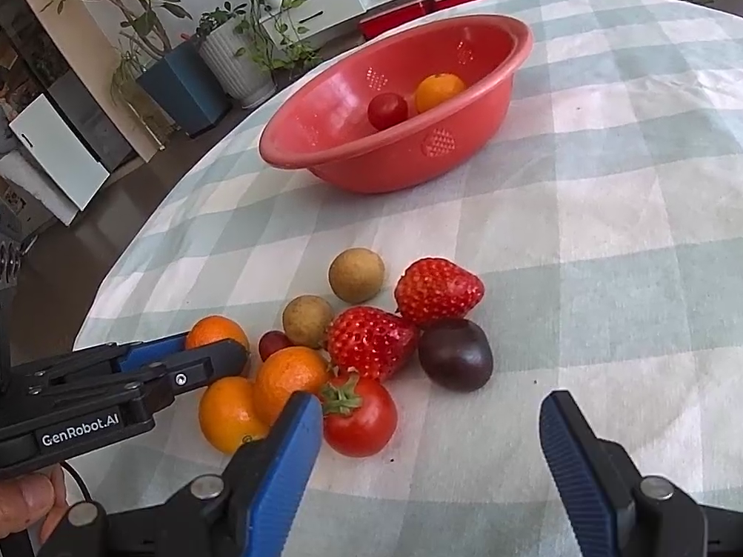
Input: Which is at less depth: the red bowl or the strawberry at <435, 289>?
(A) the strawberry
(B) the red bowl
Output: A
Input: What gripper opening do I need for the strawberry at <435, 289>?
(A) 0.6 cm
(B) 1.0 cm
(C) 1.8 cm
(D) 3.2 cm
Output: D
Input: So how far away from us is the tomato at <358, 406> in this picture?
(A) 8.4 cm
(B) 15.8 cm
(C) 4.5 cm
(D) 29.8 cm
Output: B
